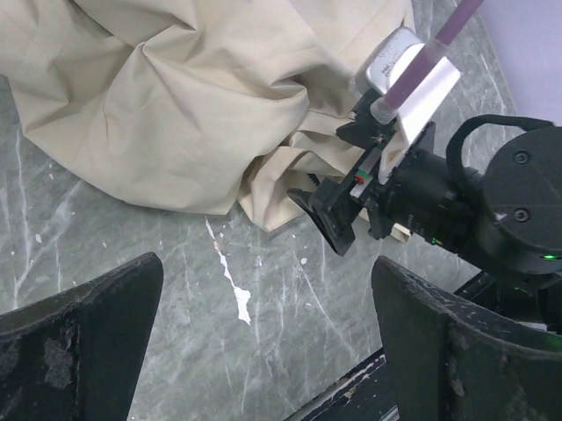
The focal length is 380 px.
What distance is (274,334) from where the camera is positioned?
1.255ft

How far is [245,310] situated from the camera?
372 mm

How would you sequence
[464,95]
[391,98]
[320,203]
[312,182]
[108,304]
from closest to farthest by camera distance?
[108,304] → [391,98] → [320,203] → [312,182] → [464,95]

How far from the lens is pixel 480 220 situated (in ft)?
0.634

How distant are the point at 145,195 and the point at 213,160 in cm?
6.7

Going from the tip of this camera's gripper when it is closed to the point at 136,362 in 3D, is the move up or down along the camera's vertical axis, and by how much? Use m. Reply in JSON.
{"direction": "down", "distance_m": 0.031}

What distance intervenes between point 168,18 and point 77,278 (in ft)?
0.705

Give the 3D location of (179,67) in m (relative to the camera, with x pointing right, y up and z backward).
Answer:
(-0.075, 0.106, -0.281)

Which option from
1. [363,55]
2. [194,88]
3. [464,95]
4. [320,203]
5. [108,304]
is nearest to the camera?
[108,304]

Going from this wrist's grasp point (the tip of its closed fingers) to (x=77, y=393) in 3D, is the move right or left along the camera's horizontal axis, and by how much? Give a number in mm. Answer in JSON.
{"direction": "left", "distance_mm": 41}

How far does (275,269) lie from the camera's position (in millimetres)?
394

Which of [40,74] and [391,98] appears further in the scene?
[40,74]

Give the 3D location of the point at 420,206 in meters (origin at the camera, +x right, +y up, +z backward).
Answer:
(0.092, 0.003, -0.249)

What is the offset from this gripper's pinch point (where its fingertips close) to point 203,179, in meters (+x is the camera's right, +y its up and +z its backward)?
(-0.057, 0.044, -0.159)

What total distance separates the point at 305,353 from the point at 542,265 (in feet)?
0.874

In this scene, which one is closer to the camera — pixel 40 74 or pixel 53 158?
pixel 40 74

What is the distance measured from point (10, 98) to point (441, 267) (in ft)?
1.677

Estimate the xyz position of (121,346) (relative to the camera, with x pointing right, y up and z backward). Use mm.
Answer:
(-47, -40, -110)

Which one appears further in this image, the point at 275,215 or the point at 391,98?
the point at 275,215

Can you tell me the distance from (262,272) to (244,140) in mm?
148

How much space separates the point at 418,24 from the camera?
574 millimetres

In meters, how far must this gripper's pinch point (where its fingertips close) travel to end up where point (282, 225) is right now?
0.257

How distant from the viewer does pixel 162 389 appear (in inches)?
12.81

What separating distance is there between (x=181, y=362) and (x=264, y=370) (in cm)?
8.4

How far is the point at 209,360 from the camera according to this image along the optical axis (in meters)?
0.348

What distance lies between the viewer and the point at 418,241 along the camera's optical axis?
498 mm

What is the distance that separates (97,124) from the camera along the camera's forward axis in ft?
0.974
